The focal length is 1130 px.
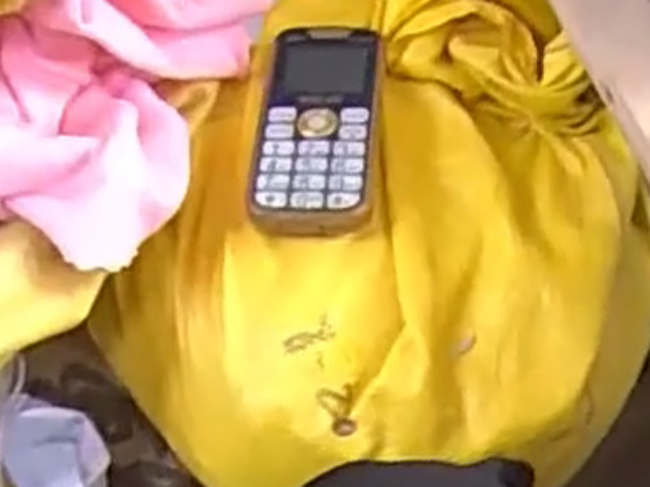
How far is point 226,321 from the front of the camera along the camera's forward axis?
0.522 meters

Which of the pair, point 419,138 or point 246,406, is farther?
point 419,138

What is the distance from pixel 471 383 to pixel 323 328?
0.069 metres

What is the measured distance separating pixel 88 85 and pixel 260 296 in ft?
0.453

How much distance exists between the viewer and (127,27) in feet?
1.771

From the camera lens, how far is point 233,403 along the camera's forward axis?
0.518 meters

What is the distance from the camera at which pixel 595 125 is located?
593 mm

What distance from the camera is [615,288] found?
0.511m

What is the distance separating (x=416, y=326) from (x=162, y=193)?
12.5cm

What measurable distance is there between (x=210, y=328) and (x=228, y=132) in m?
0.100

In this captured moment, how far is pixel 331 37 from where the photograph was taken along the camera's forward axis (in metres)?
0.590

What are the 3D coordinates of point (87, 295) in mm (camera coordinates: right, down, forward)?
(-101, 21, 499)

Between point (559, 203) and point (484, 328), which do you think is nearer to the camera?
point (484, 328)

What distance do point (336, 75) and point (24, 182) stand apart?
0.520ft

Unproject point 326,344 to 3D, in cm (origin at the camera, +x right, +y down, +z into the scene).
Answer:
(0.1, 4.4, 50.2)

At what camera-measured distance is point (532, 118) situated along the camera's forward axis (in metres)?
0.587

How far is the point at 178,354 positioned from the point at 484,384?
5.78 inches

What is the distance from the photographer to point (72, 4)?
506 mm

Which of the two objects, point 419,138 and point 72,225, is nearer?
point 72,225

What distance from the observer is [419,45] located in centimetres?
59.2

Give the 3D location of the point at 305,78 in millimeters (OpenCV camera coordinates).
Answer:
(-10, -83, 566)
